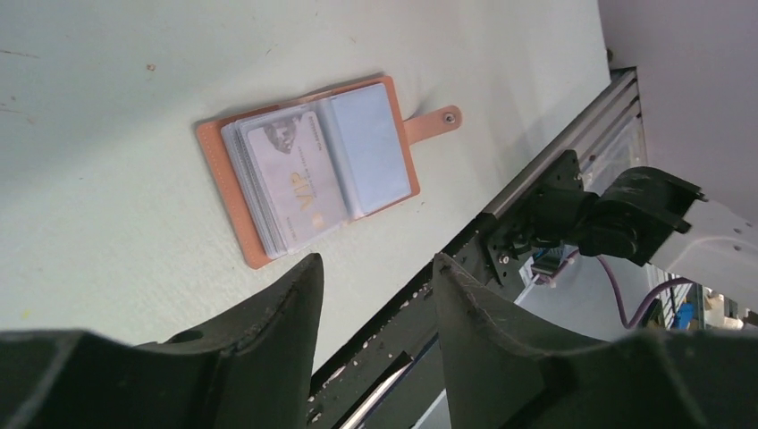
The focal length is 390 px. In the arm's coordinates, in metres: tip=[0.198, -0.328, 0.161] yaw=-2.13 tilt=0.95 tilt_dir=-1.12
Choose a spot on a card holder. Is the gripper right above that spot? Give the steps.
Card holder: pixel (369, 138)
Spot straight below the gripper: (257, 223)
Gap right in the image ≈ 0.092 m
Gap up in the image ≈ 0.061 m
Image right, in the arm's axes = (cos(yaw), sin(yaw)) = (cos(-2.13), sin(-2.13)) = (-0.531, -0.848)
Image up, in the arm's axes = (-sin(yaw), cos(yaw)) = (0.848, -0.531)
Move = gap right × image right + gap up × image up = 0.092 × (-0.531, -0.848) + 0.061 × (0.848, -0.531) = (0.003, -0.110) m
Target = tip + move = (0.198, -0.328) + (0.003, -0.110) = (0.201, -0.438) m
Distance to move = √(0.003² + (-0.110)²) = 0.110 m
Lined up (within 0.02 m)? 0.110 ≥ 0.02, so no
